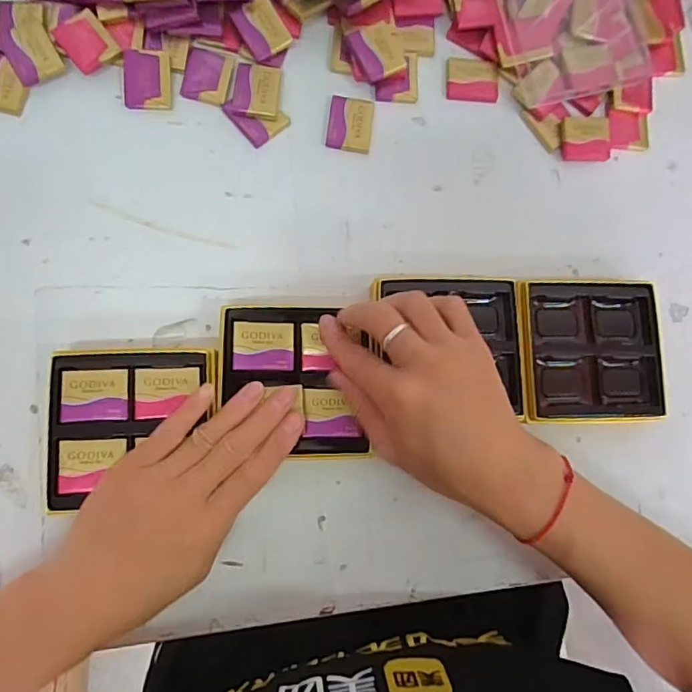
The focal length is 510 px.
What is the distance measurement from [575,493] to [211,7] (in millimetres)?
401

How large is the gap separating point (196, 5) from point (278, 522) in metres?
0.361

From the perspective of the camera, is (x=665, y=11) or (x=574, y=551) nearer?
(x=574, y=551)

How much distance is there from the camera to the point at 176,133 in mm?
368

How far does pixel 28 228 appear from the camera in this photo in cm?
34.9

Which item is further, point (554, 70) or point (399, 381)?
point (554, 70)

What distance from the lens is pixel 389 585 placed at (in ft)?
1.118

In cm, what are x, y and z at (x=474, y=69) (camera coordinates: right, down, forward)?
(9.9, -21.3, 39.5)

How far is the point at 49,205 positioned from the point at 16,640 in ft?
0.864

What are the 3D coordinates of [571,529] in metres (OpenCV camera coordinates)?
(0.121, 0.099, 0.276)

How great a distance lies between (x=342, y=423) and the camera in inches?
12.97

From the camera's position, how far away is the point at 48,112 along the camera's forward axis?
1.179ft

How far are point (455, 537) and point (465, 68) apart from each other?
0.347 m

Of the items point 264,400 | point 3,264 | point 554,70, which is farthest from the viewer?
point 554,70

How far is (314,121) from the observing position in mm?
378

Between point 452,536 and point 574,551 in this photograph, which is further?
point 452,536

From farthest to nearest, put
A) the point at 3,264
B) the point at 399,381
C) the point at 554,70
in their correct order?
1. the point at 554,70
2. the point at 3,264
3. the point at 399,381

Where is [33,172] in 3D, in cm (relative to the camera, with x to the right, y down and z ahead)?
(-21.5, -11.9, 35.4)

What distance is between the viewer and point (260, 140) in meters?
0.369

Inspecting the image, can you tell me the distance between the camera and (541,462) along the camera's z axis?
0.922 feet

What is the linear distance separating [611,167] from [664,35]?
117 mm

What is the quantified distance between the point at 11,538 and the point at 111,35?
0.347 m

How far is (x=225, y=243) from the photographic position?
1.185ft
